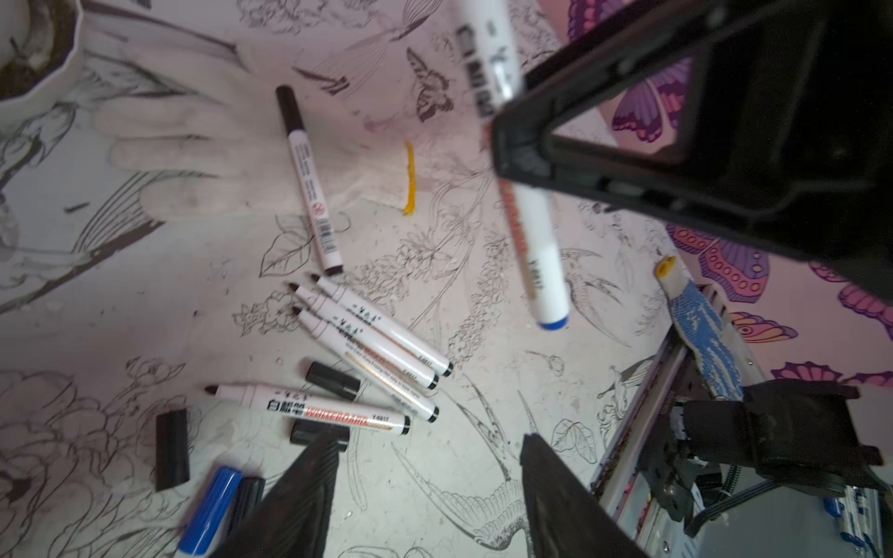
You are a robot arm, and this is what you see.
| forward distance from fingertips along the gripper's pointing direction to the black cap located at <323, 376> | 9.1 centimetres |
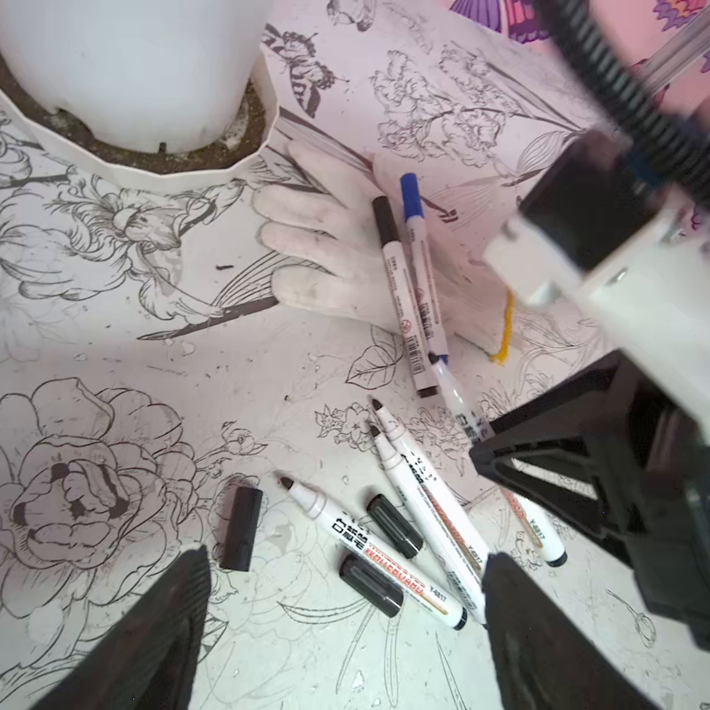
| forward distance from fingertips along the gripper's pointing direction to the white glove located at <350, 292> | 19.2 centimetres |
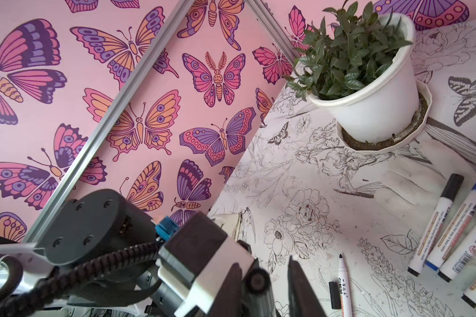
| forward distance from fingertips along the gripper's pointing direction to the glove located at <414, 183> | 19.4 centimetres |
